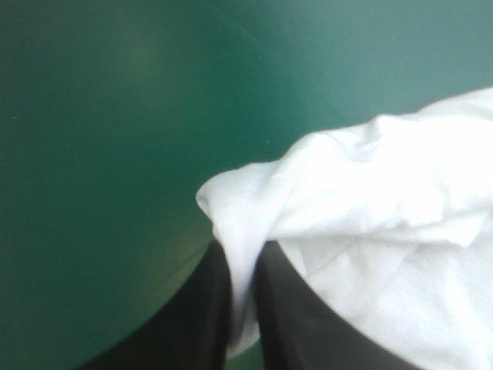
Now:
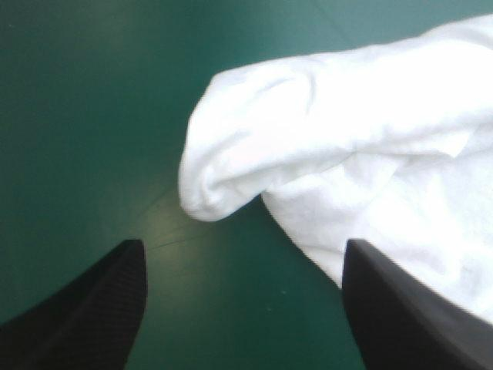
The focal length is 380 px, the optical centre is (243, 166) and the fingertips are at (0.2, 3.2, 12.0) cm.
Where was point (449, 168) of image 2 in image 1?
[467, 253]
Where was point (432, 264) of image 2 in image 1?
[457, 365]
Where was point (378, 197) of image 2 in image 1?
[387, 288]
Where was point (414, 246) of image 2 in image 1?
[434, 345]
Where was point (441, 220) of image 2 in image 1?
[463, 315]
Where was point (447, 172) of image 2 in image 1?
[465, 257]
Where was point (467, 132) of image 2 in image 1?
[479, 216]
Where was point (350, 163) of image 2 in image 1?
[354, 251]
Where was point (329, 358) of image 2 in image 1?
out of view
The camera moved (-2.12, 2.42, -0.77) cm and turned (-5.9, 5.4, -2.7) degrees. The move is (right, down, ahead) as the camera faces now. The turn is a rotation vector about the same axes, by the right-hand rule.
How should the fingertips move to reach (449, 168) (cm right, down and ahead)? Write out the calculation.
In image 1: (467, 253)
Lens distortion: small
With the camera's turn undone = (467, 253) rotated by (5.9, -5.4, 2.7) degrees = (414, 218)
Disparity in y = 218 - 168 = 50 px
Pixels from centre = 218 - 166 = 52 px
Depth = (focal length * move down - pixels from centre * move ahead) / disparity = (380 * 2.42 - 52 * (-0.77)) / 50 = (919.6 - (-40.04)) / 50 = 959.64 / 50 = 19.2 cm
Right of the camera = (x - centre x) * depth / focal length = (449 - 243) * 19.2 / 380 = 10.4 cm
Down from the camera = (y - centre y) * depth / focal length = (168 - 166) * 19.2 / 380 = 0.1 cm
Offset = (right, down, depth) - fingertips = (10.4, 0.1, 19.2) - (0.2, 3.2, 12.0) = (10.2, -3.1, 7.2) cm
Would closing now pinch that exact spot? no
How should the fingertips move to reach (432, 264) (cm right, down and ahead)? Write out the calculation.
In image 1: (457, 365)
Lens distortion: small
With the camera's turn undone = (457, 365) rotated by (5.9, -5.4, 2.7) degrees = (396, 318)
Disparity in y = 318 - 264 = 54 px
Pixels from centre = 318 - 166 = 152 px
Depth = (focal length * move down - pixels from centre * move ahead) / disparity = (380 * 2.42 - 152 * (-0.77)) / 54 = (919.6 - (-117.04)) / 54 = 1036.64 / 54 = 19.2 cm
Right of the camera = (x - centre x) * depth / focal length = (432 - 243) * 19.2 / 380 = 9.5 cm
Down from the camera = (y - centre y) * depth / focal length = (264 - 166) * 19.2 / 380 = 5.0 cm
Offset = (right, down, depth) - fingertips = (9.5, 5.0, 19.2) - (0.2, 3.2, 12.0) = (9.3, 1.8, 7.2) cm
Would closing now pinch that exact spot? no
